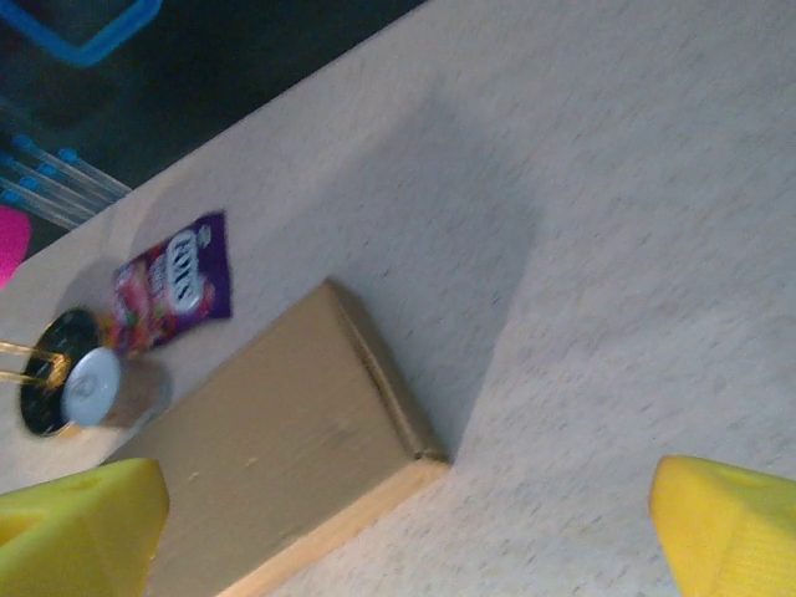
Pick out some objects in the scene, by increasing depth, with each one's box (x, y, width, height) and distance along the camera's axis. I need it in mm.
brown cardboard box: [112, 281, 336, 316]; 345 mm
pink object: [0, 206, 31, 83]; 431 mm
small jar: [62, 347, 107, 82]; 451 mm
blue plastic frame: [0, 0, 162, 68]; 458 mm
purple snack bag: [111, 211, 120, 142]; 494 mm
clear plastic tube: [11, 134, 107, 71]; 554 mm
black round object: [20, 307, 82, 130]; 568 mm
clear plastic tube: [58, 148, 74, 50]; 583 mm
clear plastic tube: [36, 162, 76, 48]; 594 mm
clear plastic tube: [0, 189, 80, 41]; 616 mm
clear plastic tube: [0, 152, 106, 63]; 619 mm
clear plastic tube: [11, 177, 80, 48]; 619 mm
clear plastic tube: [0, 177, 81, 52]; 641 mm
clear plastic tube: [19, 177, 81, 42]; 657 mm

